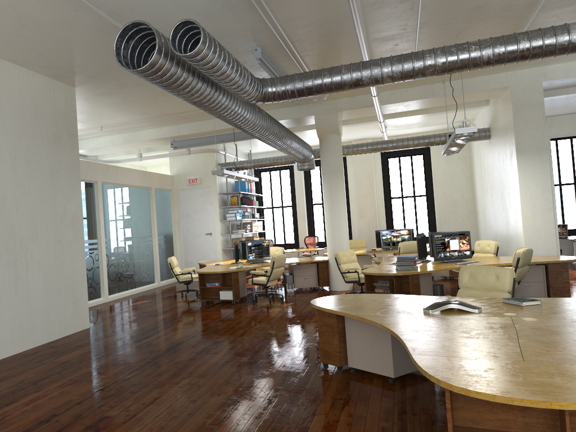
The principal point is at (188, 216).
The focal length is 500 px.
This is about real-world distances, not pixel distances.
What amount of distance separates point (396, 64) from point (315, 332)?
3.91 metres

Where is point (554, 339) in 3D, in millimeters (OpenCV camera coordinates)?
(2541, 856, 3457)

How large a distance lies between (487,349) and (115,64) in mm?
6674

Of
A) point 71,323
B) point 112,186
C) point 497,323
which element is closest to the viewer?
point 497,323

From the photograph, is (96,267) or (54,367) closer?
(54,367)

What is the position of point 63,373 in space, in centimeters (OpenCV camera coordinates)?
(-154, 194, 615)

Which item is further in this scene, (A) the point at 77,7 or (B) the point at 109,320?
(B) the point at 109,320

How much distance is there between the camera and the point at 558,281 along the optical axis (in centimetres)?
846

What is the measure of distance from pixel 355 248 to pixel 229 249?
4016mm

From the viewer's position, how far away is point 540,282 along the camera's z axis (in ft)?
28.4

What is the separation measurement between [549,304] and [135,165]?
16.8 metres

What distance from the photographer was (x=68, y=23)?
648 centimetres

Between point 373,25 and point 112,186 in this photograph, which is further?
point 112,186

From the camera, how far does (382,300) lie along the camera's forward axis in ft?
18.3

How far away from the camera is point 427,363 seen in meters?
3.10

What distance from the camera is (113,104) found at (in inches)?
418

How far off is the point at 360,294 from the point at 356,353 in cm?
98

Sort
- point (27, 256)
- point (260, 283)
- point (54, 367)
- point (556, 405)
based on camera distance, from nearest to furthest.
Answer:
point (556, 405) → point (54, 367) → point (27, 256) → point (260, 283)

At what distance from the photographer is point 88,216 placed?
1215 cm

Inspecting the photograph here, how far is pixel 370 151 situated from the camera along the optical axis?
546 inches

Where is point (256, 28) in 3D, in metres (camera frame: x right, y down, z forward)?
(0.97, -2.65, 7.06)

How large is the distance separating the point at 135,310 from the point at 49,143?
423 centimetres

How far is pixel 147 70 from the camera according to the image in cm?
516
